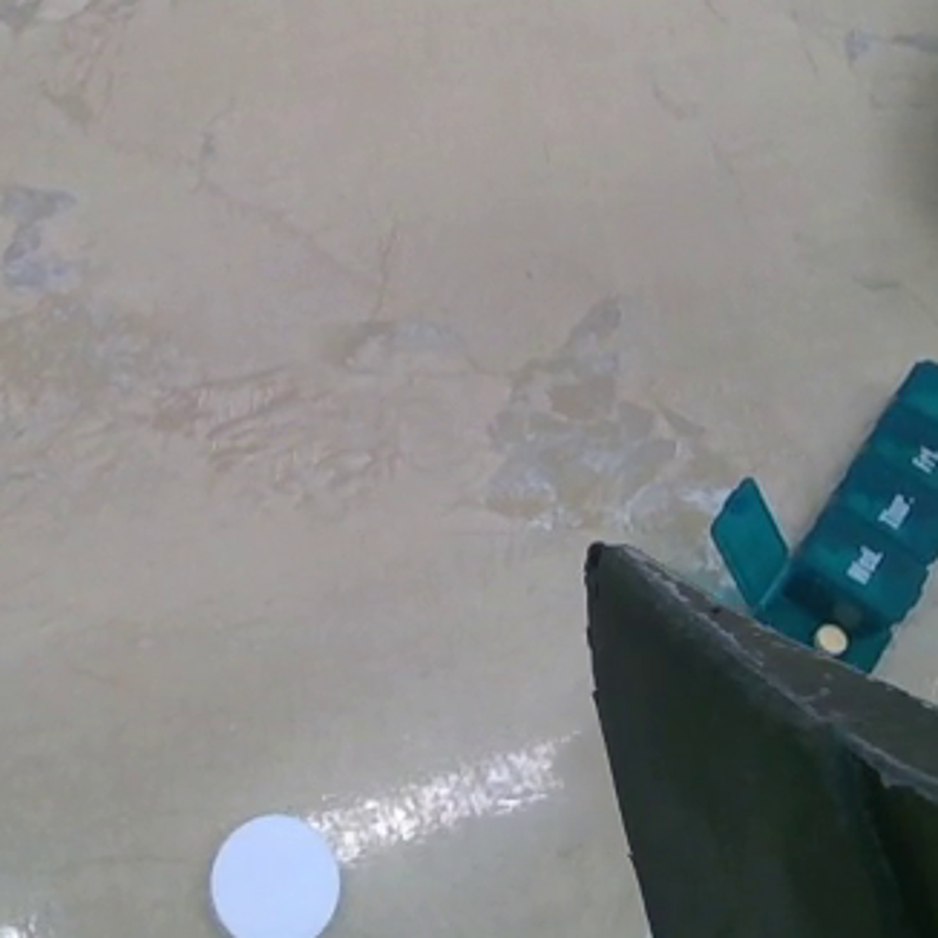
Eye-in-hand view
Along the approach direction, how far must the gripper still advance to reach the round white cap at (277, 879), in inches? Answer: About 1.2 in
